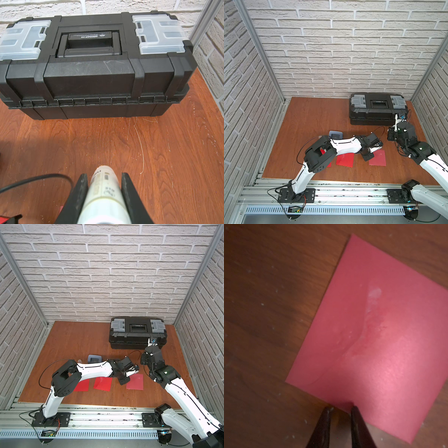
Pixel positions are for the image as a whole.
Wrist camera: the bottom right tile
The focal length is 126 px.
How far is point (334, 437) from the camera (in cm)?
6.4
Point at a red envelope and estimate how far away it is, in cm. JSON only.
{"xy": [382, 340], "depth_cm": 9.6}
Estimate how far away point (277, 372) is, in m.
0.10
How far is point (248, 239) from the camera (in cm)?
8.9
